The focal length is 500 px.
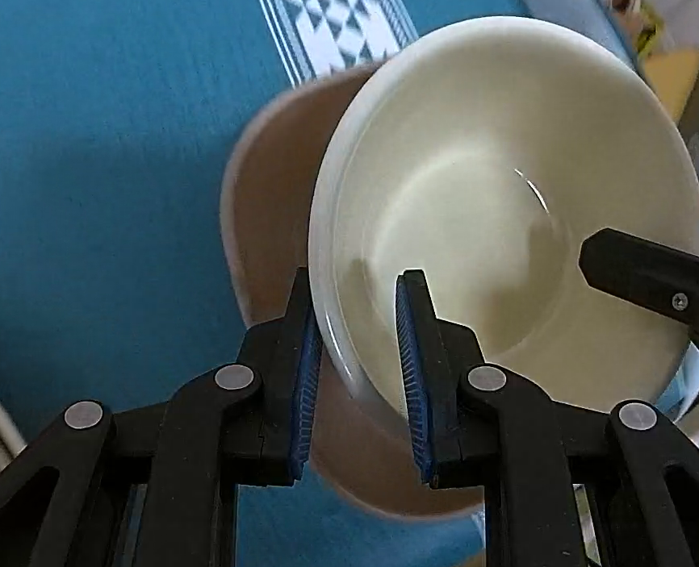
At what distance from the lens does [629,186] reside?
0.465ft

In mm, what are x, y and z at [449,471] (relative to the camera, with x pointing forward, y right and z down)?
(73, 15, 30)

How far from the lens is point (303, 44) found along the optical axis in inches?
7.26

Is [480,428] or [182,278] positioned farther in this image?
[182,278]

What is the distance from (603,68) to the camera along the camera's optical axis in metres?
0.120

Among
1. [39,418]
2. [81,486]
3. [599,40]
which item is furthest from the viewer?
[599,40]

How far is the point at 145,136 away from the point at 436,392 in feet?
0.482

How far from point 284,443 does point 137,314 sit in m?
0.114

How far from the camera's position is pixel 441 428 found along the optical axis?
7.7 centimetres

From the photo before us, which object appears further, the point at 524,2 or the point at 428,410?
the point at 524,2

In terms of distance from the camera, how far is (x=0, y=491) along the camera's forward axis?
0.055 meters

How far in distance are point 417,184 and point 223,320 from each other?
0.275 ft

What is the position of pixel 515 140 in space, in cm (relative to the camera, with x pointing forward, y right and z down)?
(14.9, 5.4, -4.5)

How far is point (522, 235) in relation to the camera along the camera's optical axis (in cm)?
16.0

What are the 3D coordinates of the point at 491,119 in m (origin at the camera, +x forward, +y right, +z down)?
(0.143, 0.045, -0.050)

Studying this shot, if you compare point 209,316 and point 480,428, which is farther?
point 209,316

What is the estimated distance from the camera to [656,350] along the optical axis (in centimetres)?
13.2

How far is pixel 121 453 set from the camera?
7.1 centimetres

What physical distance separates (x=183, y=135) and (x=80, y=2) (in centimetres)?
8.2

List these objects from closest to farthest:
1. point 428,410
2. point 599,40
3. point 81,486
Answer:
1. point 81,486
2. point 428,410
3. point 599,40

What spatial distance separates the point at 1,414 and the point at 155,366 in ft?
0.212

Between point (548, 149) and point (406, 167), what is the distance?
0.049 metres

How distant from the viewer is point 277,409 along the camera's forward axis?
3.13 inches
